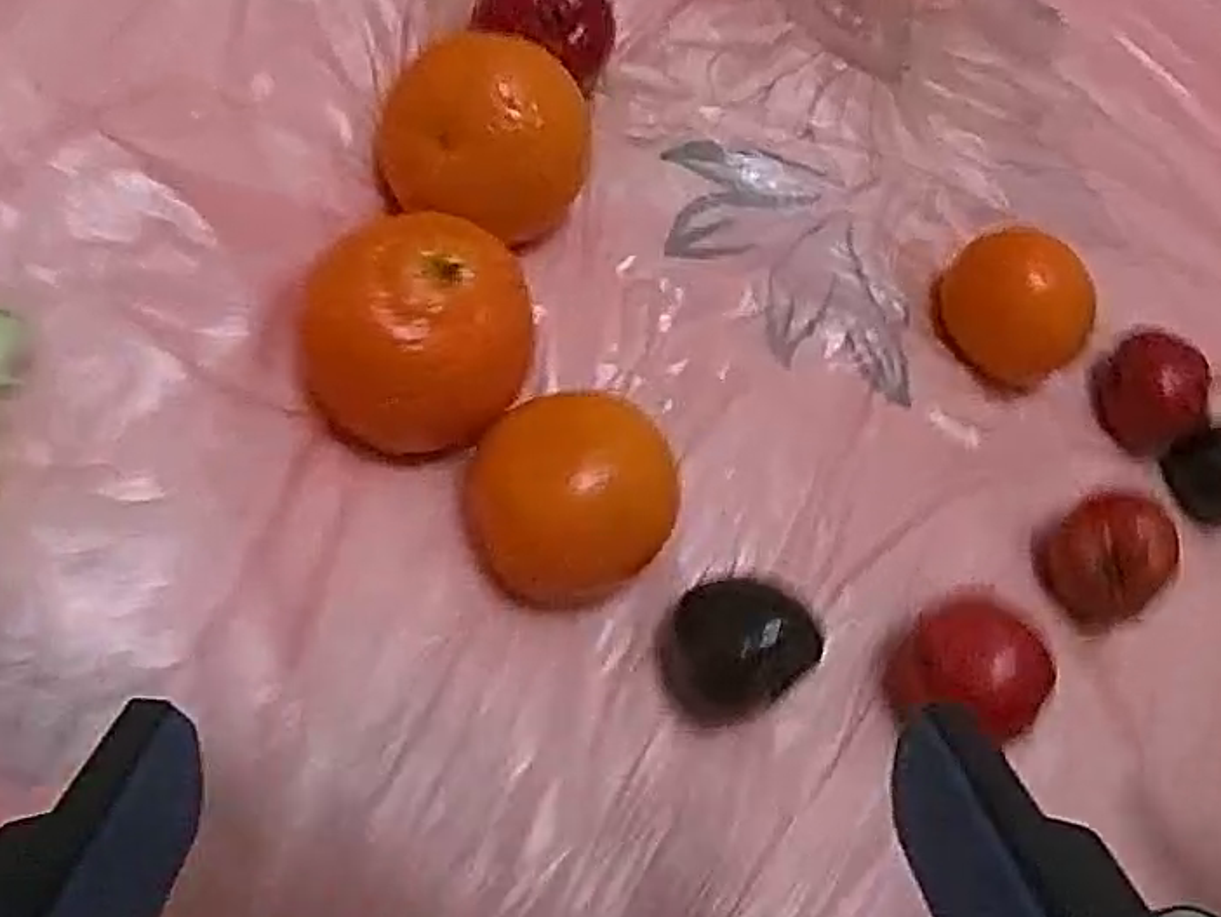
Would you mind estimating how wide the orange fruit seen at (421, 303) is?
4.1cm.
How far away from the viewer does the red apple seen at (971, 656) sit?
18.6cm.
